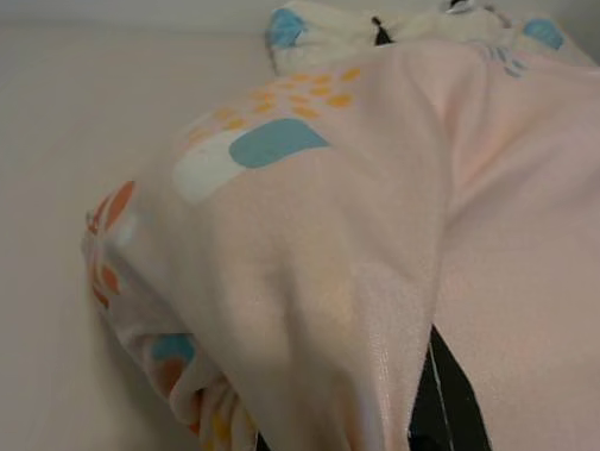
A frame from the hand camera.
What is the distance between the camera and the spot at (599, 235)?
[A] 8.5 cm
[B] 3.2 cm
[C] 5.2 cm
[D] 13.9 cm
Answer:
[D]
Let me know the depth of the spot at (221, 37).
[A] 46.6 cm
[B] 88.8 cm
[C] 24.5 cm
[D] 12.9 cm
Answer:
[B]
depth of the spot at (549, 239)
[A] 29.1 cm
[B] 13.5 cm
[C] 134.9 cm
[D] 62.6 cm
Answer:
[B]
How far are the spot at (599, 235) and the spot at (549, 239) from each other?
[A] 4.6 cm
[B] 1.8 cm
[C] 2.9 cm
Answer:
[B]
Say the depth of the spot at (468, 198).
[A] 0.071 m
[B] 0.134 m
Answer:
[B]
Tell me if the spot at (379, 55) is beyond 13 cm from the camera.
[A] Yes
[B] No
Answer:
[A]
